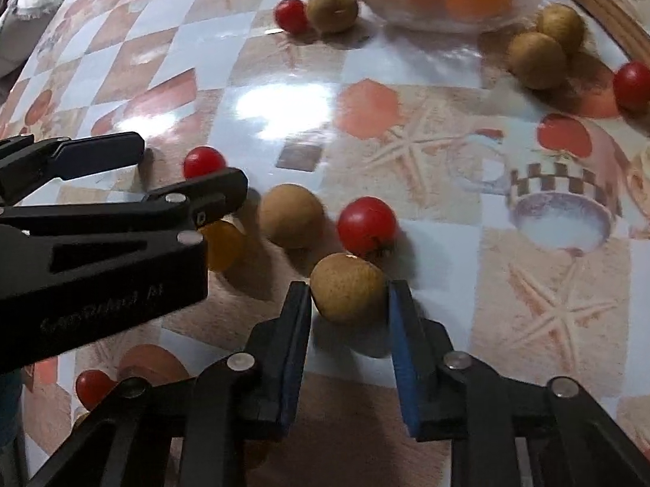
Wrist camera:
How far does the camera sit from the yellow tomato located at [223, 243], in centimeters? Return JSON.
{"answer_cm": 14.0}
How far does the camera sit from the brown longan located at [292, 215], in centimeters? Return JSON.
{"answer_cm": 12.8}
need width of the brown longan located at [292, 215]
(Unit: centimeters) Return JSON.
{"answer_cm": 2.6}
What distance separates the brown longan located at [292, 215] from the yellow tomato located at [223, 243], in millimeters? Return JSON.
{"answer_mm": 35}
